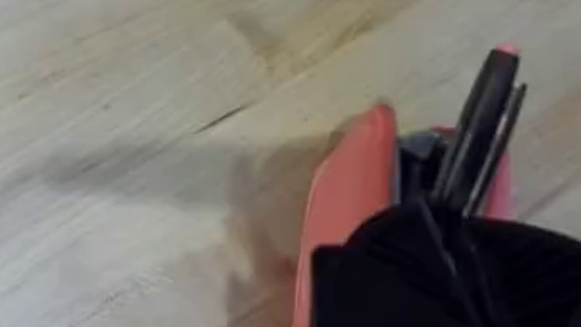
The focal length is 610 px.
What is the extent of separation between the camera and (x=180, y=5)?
33.0 cm

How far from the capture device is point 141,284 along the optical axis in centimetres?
30.1

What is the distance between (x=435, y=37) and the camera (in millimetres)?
353

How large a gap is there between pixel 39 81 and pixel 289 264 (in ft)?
0.511

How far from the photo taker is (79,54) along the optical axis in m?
0.316

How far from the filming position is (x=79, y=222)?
11.86 inches

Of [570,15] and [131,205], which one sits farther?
[570,15]

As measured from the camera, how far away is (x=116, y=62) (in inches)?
12.53

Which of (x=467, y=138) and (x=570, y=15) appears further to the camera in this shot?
(x=570, y=15)

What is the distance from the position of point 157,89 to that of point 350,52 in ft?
0.352

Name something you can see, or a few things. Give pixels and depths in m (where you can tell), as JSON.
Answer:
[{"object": "bag", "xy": [341, 215]}, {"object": "thin black pen", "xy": [484, 114], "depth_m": 0.197}]

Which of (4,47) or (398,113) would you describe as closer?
(4,47)

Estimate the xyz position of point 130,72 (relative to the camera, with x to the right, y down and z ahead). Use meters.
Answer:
(-0.082, -0.046, 0.319)

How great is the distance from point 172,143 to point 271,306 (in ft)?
0.320

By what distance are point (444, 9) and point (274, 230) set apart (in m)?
0.163

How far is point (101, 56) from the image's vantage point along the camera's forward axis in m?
0.318

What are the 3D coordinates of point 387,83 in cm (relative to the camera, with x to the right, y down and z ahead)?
(5.4, -4.5, 34.3)

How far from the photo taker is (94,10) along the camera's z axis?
321 millimetres
